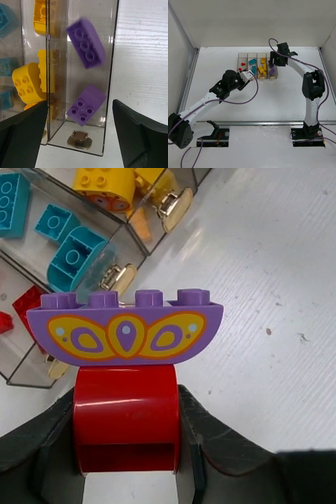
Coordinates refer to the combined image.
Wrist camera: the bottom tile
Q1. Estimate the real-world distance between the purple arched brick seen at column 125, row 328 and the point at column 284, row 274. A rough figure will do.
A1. 9 in

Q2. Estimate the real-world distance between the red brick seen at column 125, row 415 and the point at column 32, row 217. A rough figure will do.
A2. 13 in

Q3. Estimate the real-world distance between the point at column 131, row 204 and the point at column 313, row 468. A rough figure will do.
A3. 13 in

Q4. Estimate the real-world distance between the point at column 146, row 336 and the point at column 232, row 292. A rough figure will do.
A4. 8 in

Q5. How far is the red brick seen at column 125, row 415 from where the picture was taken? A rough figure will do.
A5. 4 in

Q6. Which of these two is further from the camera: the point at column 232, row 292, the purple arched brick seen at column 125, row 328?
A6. the point at column 232, row 292

